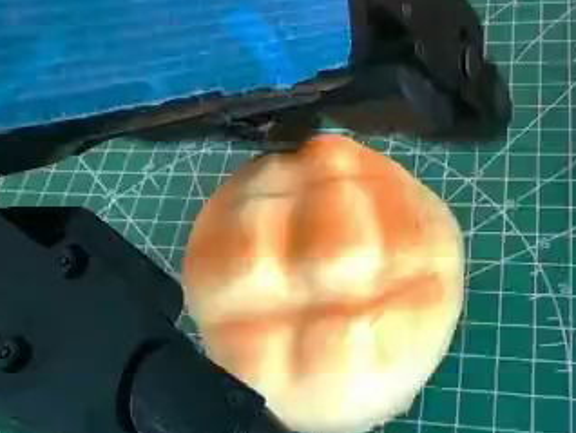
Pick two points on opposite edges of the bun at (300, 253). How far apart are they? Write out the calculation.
Physical size ≈ 7.2 cm
Endpoints: (225, 182), (429, 375)
Size in the image = √((429 - 225)² + (375 - 182)²) = 281 px
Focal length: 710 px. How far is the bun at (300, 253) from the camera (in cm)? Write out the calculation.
Depth = focal length · physical size / size in the image = 710 · 7.2 / 281 = 18.2 cm
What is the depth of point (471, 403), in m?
0.188
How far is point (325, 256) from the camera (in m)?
0.166
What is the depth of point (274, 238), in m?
0.173
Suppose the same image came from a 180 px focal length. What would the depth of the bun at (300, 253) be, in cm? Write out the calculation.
Depth = focal length · physical size / size in the image = 180 · 7.2 / 281 = 4.6 cm
